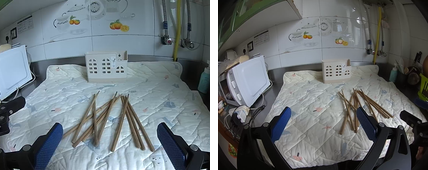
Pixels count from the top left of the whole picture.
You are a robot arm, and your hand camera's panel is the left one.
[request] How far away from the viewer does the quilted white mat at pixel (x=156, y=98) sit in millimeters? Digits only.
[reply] 396
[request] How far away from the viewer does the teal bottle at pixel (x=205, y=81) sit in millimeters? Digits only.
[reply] 389
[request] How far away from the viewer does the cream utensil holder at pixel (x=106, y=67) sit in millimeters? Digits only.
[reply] 521
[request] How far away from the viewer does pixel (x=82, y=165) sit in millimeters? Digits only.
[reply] 191
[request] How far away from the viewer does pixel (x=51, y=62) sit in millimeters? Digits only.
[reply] 677
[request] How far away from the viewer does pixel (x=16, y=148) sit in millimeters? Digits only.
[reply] 210
